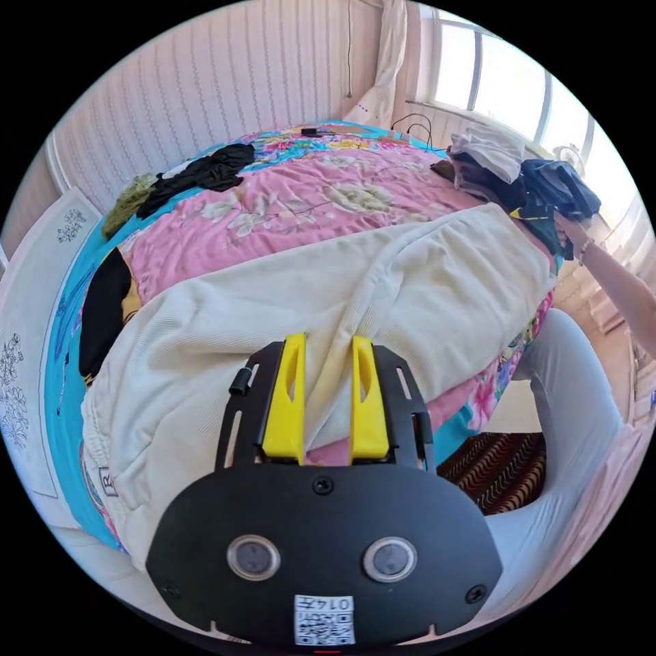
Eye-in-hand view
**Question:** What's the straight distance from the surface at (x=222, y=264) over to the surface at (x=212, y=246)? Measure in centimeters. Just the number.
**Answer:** 6.4

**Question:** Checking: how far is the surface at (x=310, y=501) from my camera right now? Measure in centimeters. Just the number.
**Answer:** 4.1

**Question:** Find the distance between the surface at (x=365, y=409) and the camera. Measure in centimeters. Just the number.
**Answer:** 7.5

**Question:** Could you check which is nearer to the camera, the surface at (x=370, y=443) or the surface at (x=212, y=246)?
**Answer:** surface at (x=370, y=443)

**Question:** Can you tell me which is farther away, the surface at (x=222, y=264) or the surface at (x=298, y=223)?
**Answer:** surface at (x=298, y=223)

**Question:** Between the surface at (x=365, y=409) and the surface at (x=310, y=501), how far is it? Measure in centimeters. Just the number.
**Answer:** 4.2

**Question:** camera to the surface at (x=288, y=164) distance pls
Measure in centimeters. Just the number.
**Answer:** 42.8

